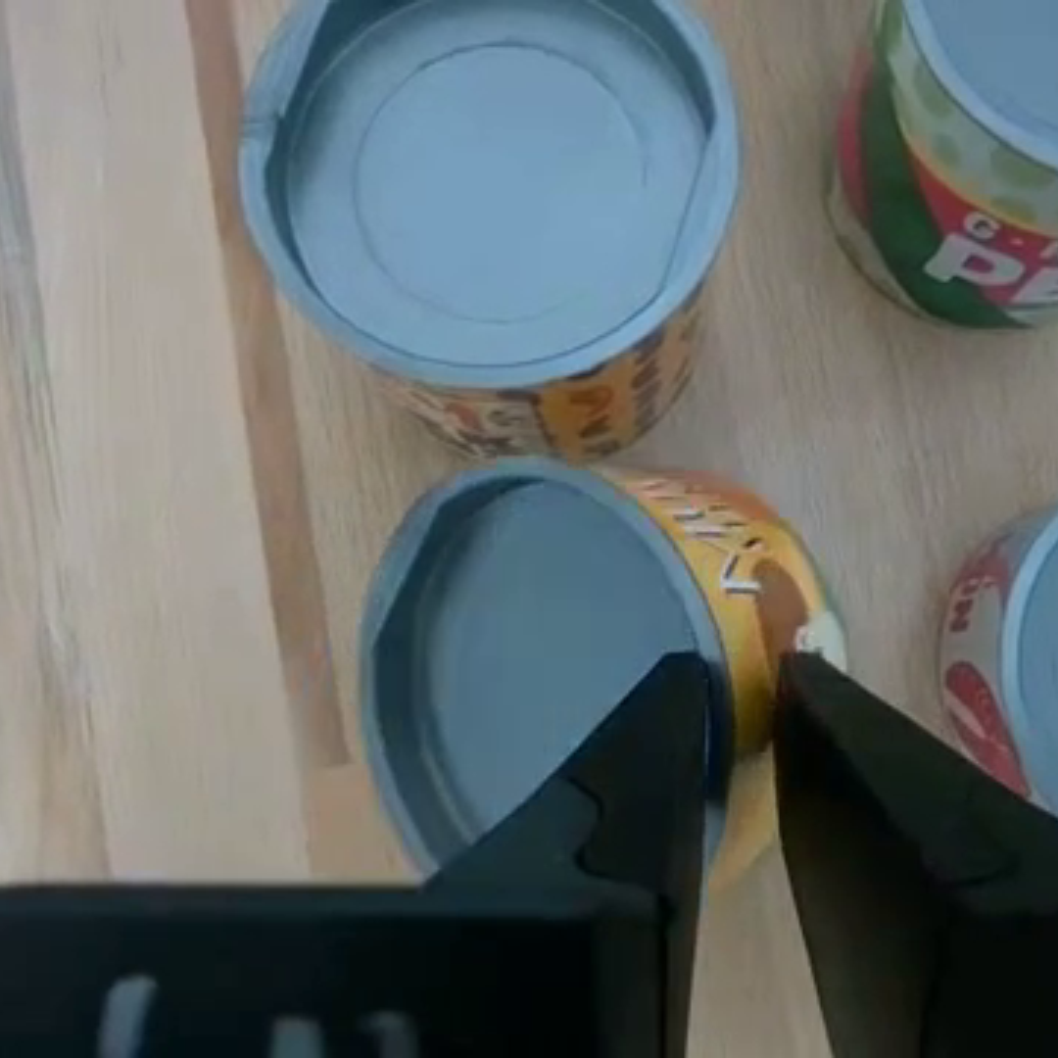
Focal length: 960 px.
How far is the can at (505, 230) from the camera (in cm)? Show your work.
Real span ≈ 6.2 cm
Edges: (251, 230), (724, 230)
Span in pixels = 724 - 251 = 473 px
Distance from the camera = focal length × real span / span in pixels = 960 × 6.2 / 473 = 12.6 cm
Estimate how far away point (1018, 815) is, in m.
0.068
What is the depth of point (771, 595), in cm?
11.7
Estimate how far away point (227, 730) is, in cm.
21.1
